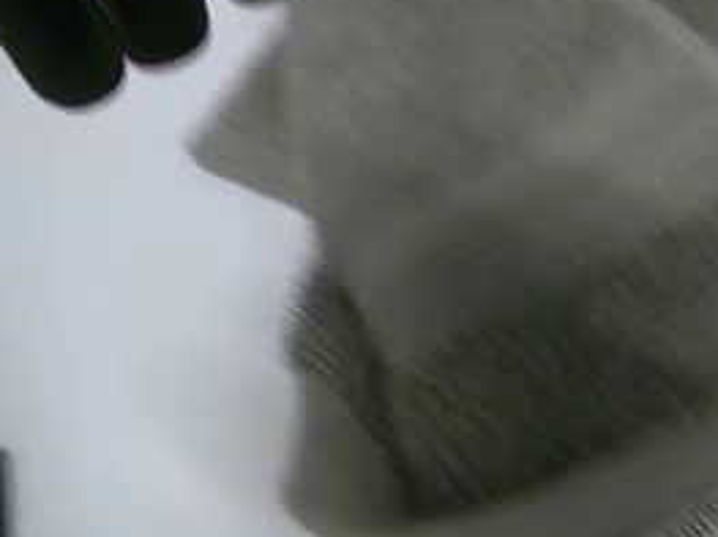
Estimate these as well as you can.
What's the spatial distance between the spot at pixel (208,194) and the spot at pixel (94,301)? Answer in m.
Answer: About 0.052 m.
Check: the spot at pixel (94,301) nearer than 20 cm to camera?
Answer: no
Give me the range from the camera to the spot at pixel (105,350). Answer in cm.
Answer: It's about 34.6 cm away.
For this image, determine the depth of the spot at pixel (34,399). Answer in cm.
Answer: It's about 34.7 cm away.
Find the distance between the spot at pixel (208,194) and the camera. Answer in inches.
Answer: 14.5 in from the camera.
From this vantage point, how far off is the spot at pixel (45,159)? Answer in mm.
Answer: 418 mm or so.
